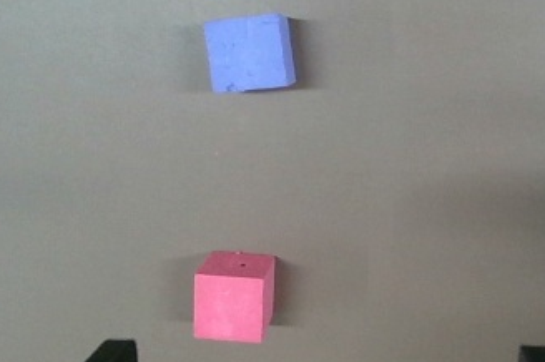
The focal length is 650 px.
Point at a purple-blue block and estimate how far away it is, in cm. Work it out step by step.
Pixel: (251, 55)
Edges: (208, 59), (292, 48)
Apparent span = √((292 - 208)² + (59 - 48)²) = 85 px
Actual span ≈ 6.9 cm
Depth = focal length · actual span / apparent span = 650 · 6.9 / 85 = 52.8 cm
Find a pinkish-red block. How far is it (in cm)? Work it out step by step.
Pixel: (233, 281)
Edges: (231, 341), (235, 254)
Apparent span = √((235 - 231)² + (341 - 254)²) = 87 px
Actual span ≈ 7.7 cm
Depth = focal length · actual span / apparent span = 650 · 7.7 / 87 = 57.5 cm
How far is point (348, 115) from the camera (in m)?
0.58
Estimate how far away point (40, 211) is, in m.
0.60
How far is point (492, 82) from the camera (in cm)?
57.8
